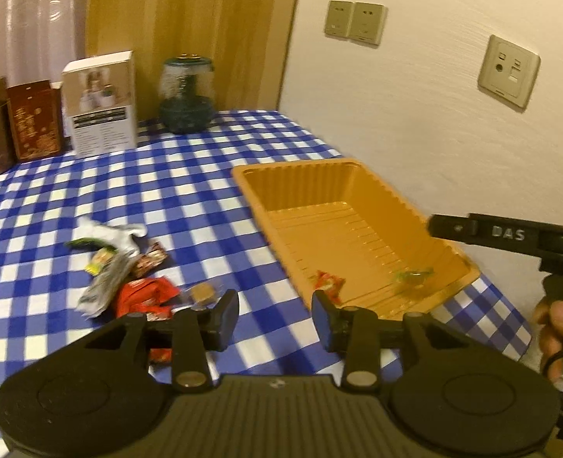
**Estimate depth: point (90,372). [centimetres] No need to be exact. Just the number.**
5

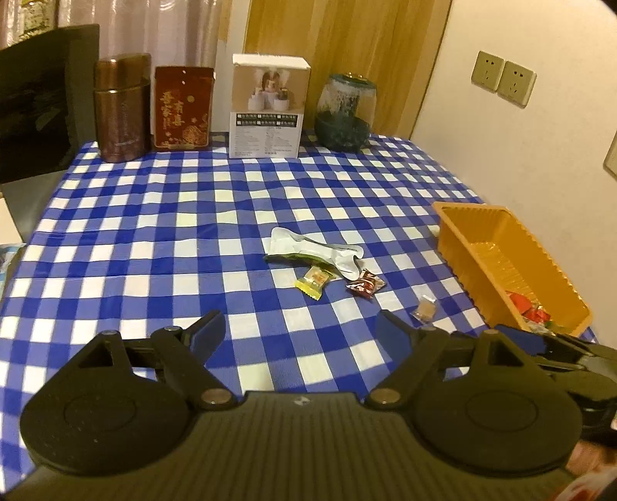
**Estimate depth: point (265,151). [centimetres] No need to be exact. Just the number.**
52

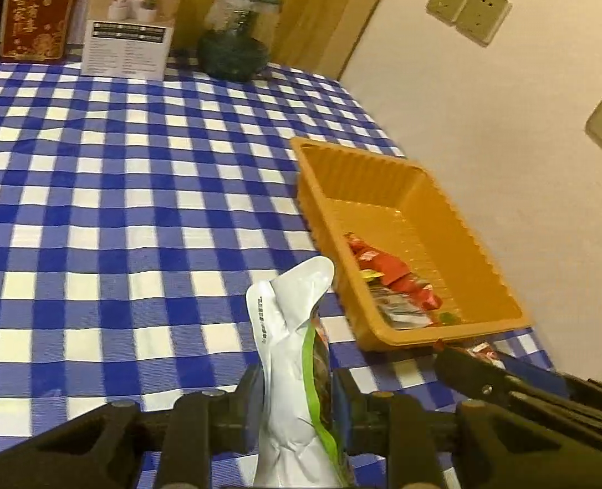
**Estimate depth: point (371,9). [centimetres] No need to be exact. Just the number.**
77

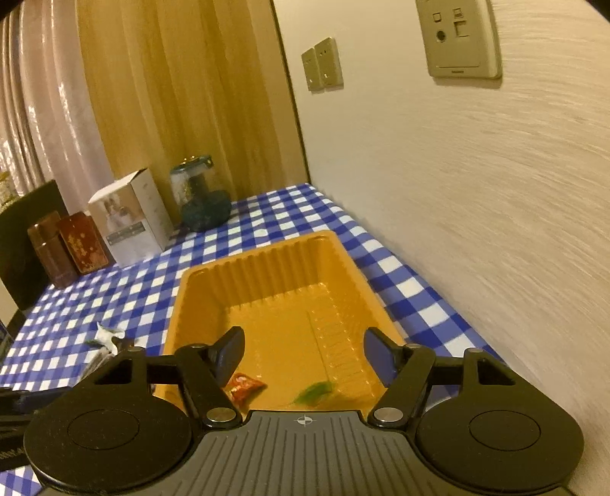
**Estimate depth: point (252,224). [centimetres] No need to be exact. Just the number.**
62

